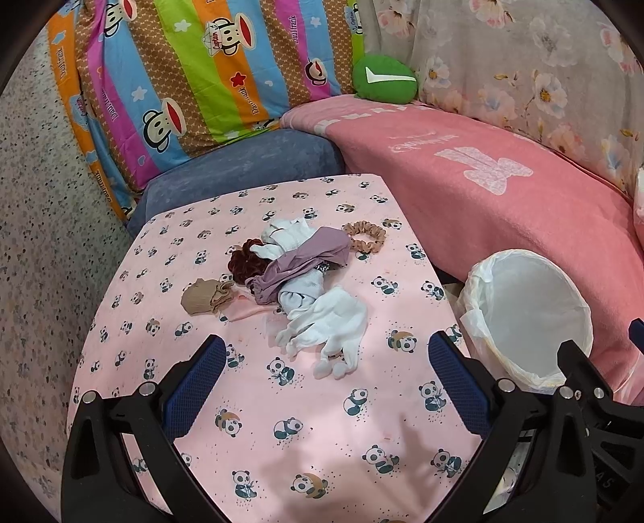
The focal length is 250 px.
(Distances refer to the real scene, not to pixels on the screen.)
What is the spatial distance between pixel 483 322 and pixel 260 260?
0.32 meters

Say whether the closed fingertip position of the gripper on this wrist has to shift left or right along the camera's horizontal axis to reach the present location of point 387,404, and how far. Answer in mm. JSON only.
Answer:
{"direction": "right", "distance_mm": 64}

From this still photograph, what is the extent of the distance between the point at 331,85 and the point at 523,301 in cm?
122.9

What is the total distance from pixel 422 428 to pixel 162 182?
3.428 feet

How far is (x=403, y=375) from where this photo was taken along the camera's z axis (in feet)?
0.82

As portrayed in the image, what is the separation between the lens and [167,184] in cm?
73.6

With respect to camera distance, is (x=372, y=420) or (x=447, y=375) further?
(x=372, y=420)

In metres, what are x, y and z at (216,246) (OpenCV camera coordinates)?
(-0.214, -0.034, 0.445)

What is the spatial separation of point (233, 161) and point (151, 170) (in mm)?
390

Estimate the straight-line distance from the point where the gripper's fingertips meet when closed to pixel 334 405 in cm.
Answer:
15.7

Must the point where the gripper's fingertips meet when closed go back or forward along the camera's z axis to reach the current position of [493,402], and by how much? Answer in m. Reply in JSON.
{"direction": "back", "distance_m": 0.072}

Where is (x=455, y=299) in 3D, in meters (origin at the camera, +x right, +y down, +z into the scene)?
(0.327, 0.093, 0.572)

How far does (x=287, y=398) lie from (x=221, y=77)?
3.546 ft

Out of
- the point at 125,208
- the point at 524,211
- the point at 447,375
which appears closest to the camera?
the point at 447,375

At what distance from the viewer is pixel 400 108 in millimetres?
914

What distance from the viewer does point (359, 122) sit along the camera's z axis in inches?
30.64

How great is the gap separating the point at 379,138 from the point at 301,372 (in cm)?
64.9

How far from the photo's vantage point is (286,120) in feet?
3.30

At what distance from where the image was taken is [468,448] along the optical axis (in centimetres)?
17.3

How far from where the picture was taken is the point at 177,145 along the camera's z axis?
80.0 centimetres

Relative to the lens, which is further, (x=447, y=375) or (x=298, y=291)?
(x=298, y=291)

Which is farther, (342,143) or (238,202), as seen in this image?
(342,143)

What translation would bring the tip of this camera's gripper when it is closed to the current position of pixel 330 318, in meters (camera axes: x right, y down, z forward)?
(0.003, 0.024, 0.135)

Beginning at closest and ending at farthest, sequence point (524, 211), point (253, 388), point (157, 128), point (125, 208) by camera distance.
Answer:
1. point (253, 388)
2. point (524, 211)
3. point (157, 128)
4. point (125, 208)

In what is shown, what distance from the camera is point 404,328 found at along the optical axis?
29.0 cm

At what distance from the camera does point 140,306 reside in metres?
0.36

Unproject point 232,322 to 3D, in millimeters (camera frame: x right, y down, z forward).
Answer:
(-134, 83, 322)
